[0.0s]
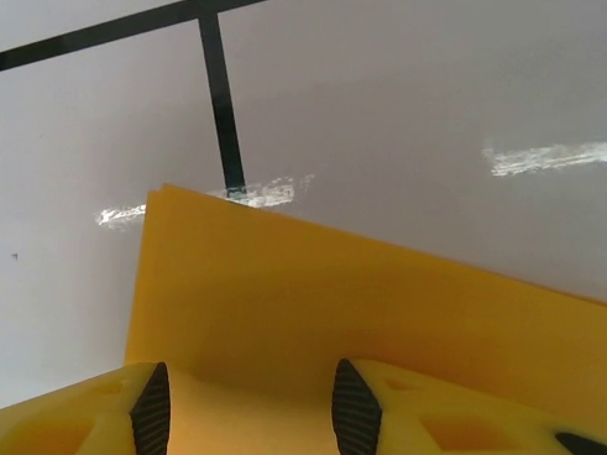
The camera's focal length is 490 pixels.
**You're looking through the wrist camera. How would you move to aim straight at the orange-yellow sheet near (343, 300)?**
16mm right, 16mm up.

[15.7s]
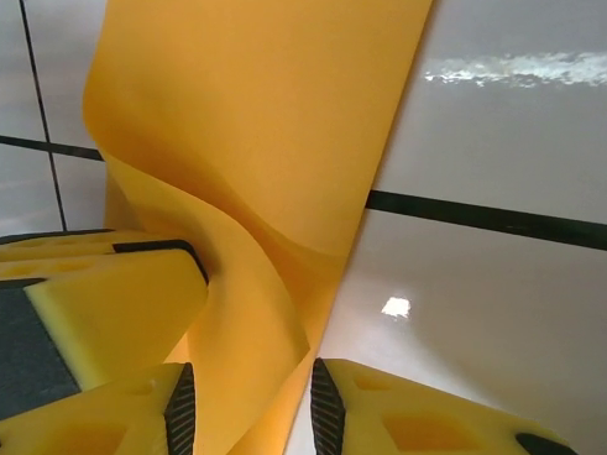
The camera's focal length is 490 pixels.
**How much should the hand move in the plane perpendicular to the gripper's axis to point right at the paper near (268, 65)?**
3mm right, 52mm up.

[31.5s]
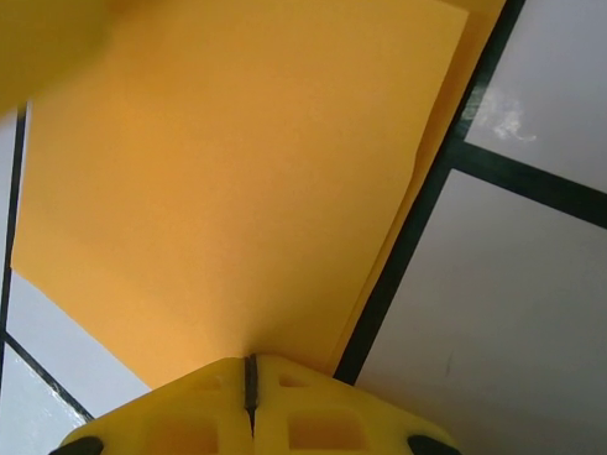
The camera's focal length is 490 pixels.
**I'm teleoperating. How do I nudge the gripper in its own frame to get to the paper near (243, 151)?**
2mm left, 42mm up, 14mm forward.

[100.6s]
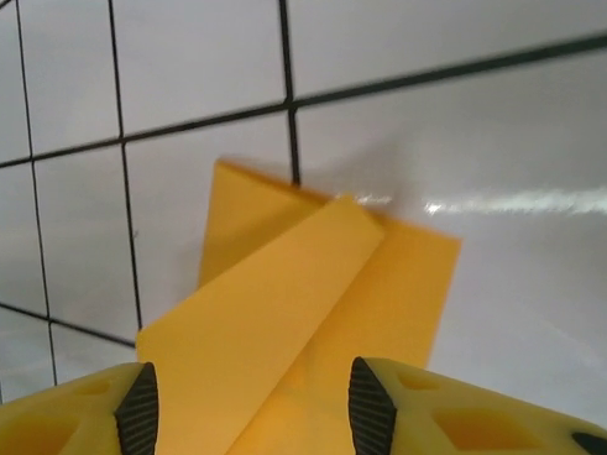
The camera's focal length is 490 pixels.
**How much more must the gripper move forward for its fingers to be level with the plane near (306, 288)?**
Approx. 60mm.

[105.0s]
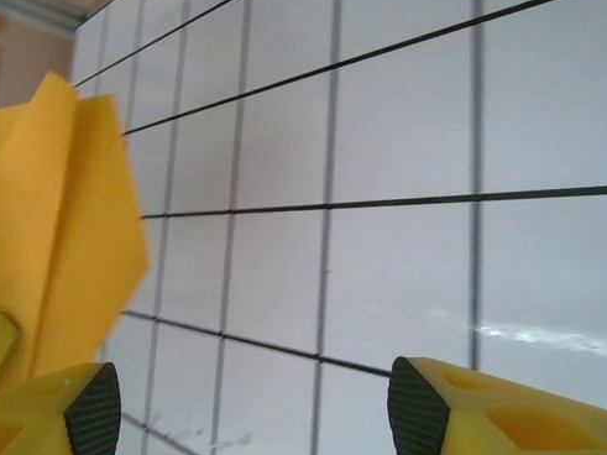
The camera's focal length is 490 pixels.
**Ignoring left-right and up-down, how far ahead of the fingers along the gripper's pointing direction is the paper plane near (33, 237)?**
Approx. 133mm.

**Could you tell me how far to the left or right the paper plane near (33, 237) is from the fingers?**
103mm left.

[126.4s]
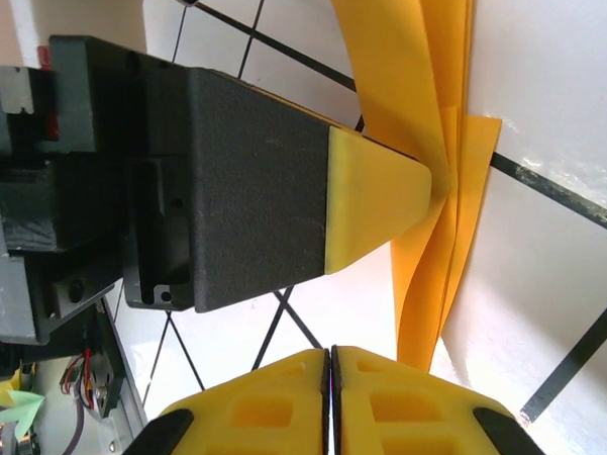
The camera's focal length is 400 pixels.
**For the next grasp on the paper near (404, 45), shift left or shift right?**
Right.

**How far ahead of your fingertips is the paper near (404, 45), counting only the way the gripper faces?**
Approx. 75mm.

